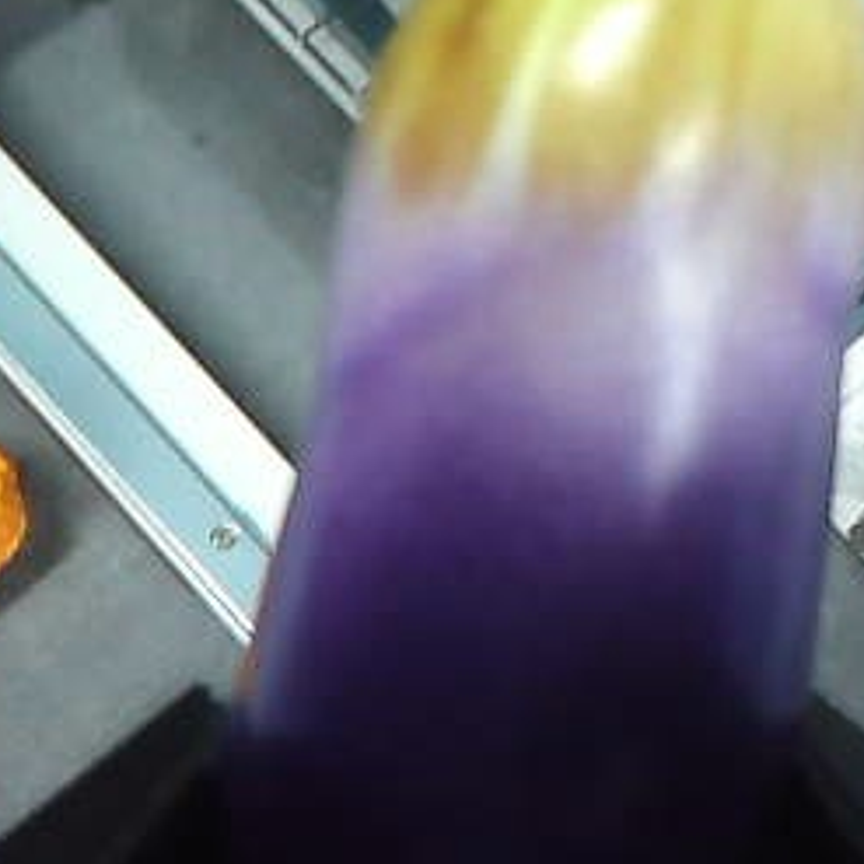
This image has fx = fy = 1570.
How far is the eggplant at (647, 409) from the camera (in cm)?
10.4
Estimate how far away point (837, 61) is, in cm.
10.3
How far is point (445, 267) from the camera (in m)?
0.100
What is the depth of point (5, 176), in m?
0.441
